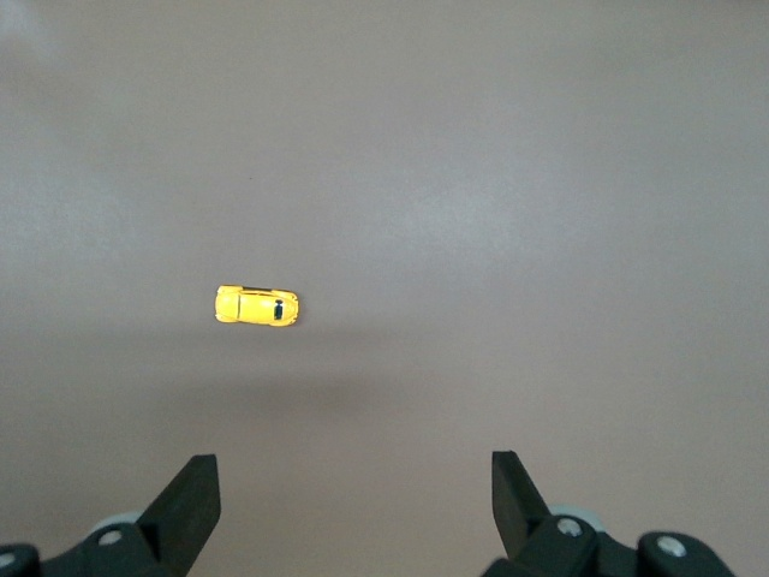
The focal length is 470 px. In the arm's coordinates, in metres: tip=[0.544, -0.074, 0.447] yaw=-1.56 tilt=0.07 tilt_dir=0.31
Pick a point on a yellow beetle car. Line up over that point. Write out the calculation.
Yellow beetle car: pixel (270, 307)
Where the gripper would land: (383, 319)
Offset right in the picture ≈ -0.138 m
Offset up in the picture ≈ 0.021 m
Picture right, in the arm's axes = (cos(yaw), sin(yaw)) = (cos(-1.56), sin(-1.56)) = (0.011, -1.000)
Picture up, in the arm's axes = (-sin(yaw), cos(yaw)) = (1.000, 0.011)
Move = offset right × picture right + offset up × picture up = -0.138 × (0.011, -1.000) + 0.021 × (1.000, 0.011) = (0.019, 0.138) m
New position = tip + move = (0.544, -0.074) + (0.019, 0.138) = (0.563, 0.064) m
Length of the move = √(0.019² + 0.138²) = 0.139 m
Already lined up (within 0.02 m)? 0.139 ≥ 0.02, so no
